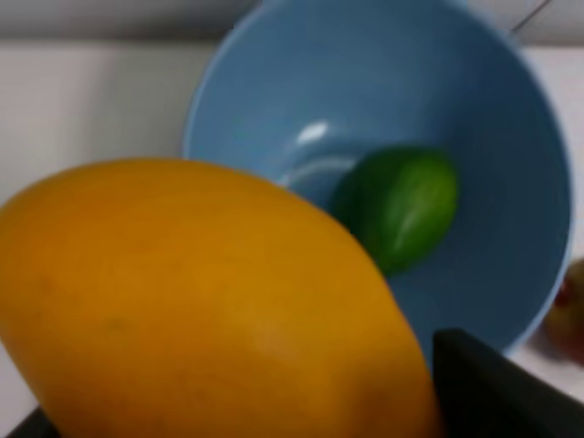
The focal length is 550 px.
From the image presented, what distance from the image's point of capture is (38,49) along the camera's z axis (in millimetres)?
319

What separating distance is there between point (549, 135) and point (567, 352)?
13.6 cm

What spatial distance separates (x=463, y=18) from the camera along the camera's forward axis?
0.305 m

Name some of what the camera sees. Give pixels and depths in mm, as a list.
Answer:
- bowl (493, 182): 322 mm

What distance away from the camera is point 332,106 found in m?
0.344

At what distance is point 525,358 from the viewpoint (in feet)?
1.186

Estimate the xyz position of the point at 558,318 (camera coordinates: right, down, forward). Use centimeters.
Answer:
(16.3, 6.2, 34.2)

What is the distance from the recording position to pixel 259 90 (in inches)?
11.99

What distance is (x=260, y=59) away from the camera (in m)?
0.292

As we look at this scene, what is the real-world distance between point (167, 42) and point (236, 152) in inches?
3.79

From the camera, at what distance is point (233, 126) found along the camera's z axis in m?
0.295

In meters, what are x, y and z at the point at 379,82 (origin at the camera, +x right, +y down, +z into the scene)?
(0.053, -0.081, 0.338)

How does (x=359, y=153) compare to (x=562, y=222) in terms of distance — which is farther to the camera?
(x=359, y=153)

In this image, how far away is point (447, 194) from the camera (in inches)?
10.42

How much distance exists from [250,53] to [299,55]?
0.039m

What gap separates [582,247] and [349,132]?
0.613ft

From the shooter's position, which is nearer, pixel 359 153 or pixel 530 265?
pixel 530 265
